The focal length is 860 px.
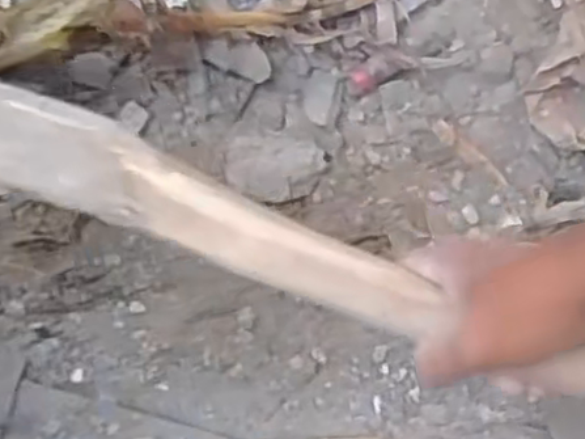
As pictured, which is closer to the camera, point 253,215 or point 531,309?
point 531,309

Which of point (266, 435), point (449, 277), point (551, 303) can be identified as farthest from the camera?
point (266, 435)

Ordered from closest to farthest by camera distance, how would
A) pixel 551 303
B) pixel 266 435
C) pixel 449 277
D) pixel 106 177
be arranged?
1. pixel 551 303
2. pixel 449 277
3. pixel 106 177
4. pixel 266 435

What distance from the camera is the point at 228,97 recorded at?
0.935 m

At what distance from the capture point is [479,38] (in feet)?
2.961

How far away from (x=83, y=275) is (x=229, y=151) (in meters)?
0.189

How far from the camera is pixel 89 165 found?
1.586ft

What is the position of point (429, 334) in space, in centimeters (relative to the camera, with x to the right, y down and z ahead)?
(7.0, 5.9, 43.4)

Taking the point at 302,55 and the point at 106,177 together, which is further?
the point at 302,55

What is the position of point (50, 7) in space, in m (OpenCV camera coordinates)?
(-0.201, -0.179, 0.759)

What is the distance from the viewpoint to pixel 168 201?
0.471m

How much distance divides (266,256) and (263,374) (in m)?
0.462

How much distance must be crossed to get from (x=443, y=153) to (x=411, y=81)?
0.284ft

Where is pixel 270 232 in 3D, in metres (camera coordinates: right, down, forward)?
(-0.011, 0.007, 0.456)

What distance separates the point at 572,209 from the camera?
801 mm

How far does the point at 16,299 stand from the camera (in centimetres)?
86.5

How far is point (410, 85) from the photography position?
36.56 inches

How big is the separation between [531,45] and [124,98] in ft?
1.411

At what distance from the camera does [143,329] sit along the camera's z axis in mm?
878

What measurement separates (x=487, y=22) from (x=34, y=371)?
22.43 inches

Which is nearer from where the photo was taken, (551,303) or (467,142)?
(551,303)

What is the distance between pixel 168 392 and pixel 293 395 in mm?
125

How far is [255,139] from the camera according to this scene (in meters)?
0.903
